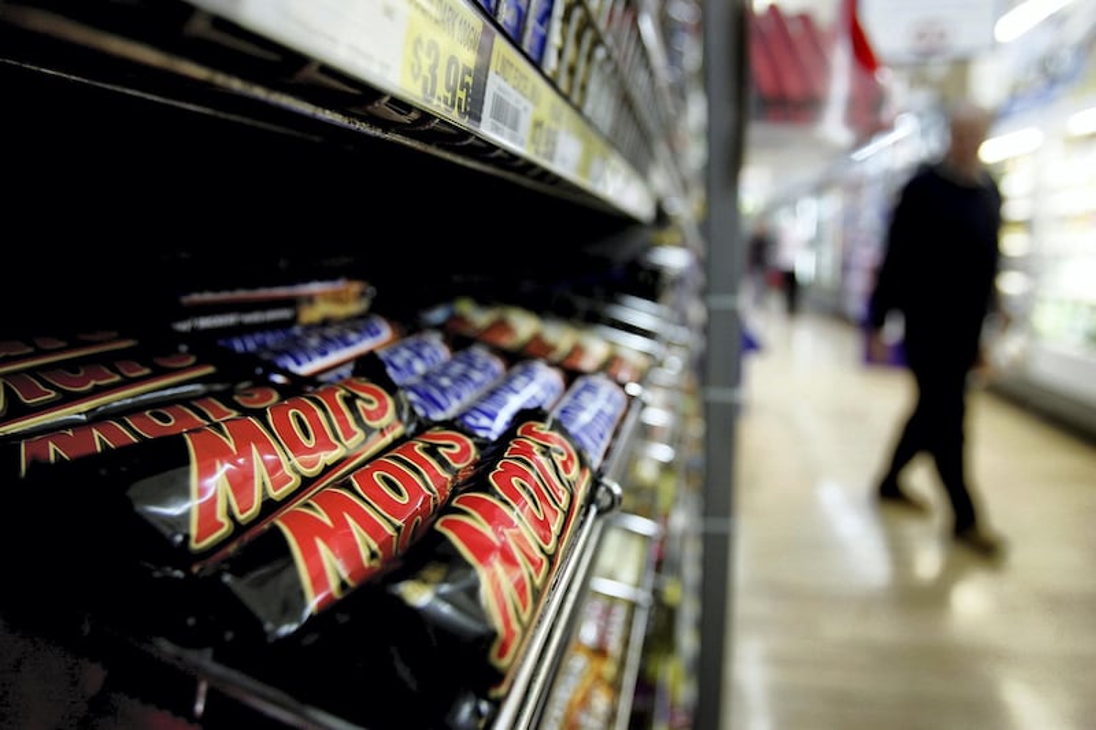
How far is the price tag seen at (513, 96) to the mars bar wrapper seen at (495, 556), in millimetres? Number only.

172

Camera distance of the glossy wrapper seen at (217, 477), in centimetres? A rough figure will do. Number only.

25

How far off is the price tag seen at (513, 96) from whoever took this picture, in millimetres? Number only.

298

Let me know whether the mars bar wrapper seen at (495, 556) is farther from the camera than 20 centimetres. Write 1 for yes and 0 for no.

1

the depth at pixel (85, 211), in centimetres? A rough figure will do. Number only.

36

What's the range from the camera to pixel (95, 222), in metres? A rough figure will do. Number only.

0.36

